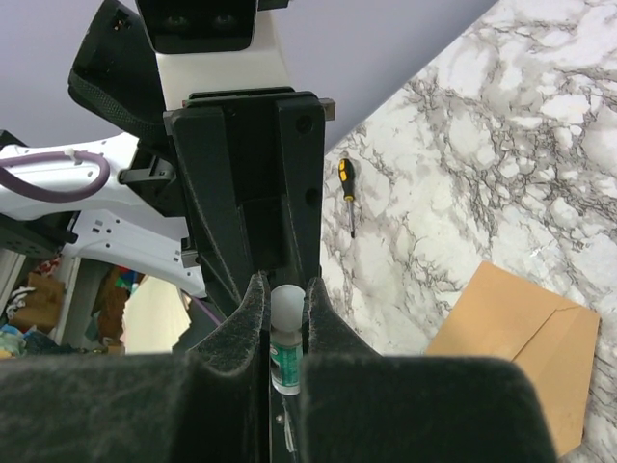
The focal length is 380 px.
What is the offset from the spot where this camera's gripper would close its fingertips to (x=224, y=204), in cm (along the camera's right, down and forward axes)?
(-3.1, -3.2, 1.0)

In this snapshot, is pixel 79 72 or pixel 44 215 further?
pixel 44 215

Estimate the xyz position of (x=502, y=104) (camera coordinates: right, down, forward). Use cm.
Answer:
(27.0, -18.3, 52.9)

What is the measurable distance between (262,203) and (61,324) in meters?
2.402

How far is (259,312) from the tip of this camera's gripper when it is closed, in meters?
0.046

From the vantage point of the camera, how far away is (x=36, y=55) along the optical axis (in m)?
0.566

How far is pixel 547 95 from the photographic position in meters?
0.489

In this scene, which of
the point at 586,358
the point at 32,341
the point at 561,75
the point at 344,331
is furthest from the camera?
the point at 32,341

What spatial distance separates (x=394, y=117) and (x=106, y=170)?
504 mm

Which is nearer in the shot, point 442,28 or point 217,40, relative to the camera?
point 217,40

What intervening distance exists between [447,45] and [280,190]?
624 mm

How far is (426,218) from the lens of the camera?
1.751 ft

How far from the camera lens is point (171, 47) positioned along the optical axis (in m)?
0.150

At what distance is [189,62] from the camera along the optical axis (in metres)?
0.157

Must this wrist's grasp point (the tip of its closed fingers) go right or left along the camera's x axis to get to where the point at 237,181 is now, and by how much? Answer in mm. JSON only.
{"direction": "left", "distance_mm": 28}

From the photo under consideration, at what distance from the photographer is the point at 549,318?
380 millimetres

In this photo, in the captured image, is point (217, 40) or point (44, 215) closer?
point (217, 40)

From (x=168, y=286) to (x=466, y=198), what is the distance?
0.715 m

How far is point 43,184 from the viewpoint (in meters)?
0.334

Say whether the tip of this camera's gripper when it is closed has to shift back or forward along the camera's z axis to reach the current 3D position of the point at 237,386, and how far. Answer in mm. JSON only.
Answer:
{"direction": "back", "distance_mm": 92}

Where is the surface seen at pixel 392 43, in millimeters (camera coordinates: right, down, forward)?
(147, -343, 677)

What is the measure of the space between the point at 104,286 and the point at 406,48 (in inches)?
109.94

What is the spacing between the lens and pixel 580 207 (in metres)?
0.406

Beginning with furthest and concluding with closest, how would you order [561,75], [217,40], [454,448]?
1. [561,75]
2. [217,40]
3. [454,448]

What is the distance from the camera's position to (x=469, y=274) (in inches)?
18.07

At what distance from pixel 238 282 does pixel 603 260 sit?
387 mm

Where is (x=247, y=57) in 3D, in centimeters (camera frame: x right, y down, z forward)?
(-2.7, -7.5, 16.0)
